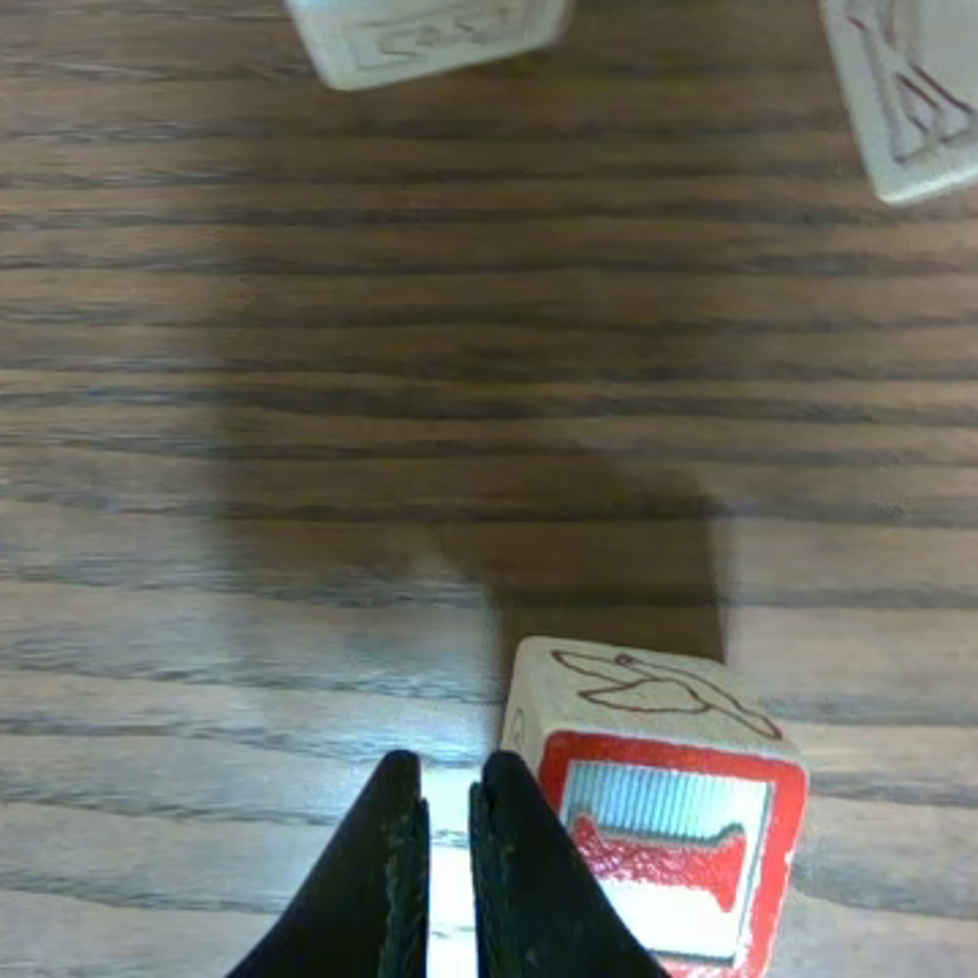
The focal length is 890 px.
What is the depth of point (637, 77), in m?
0.112
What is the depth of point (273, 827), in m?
0.127
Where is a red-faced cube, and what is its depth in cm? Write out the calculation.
Position in the image: (664, 759)
Opposite edges: (577, 642), (775, 931)
Size in the image = √((775 − 577)² + (931 − 642)²) = 350 px
Physical size ≈ 4.0 cm
Distance = focal length × physical size ÷ size in the image = 890 × 4.0 ÷ 350 = 10.2 cm
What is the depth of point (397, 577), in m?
0.122
